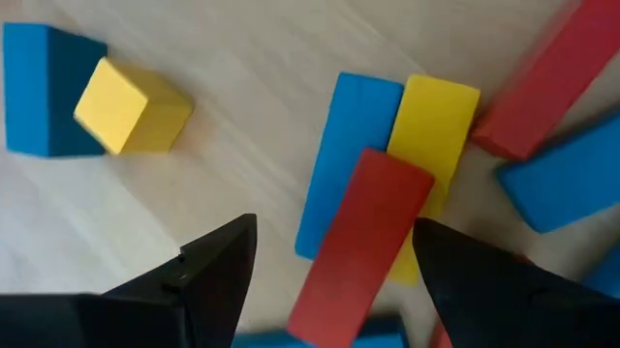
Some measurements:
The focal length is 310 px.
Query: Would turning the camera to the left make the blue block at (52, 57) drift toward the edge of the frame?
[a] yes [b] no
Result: [b] no
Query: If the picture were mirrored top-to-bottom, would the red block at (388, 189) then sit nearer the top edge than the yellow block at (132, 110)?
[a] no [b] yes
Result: [b] yes
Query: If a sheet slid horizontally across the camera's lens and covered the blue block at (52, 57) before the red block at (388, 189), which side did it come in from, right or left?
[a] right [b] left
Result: [b] left
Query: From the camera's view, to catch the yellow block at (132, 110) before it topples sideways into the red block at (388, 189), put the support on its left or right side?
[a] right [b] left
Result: [a] right
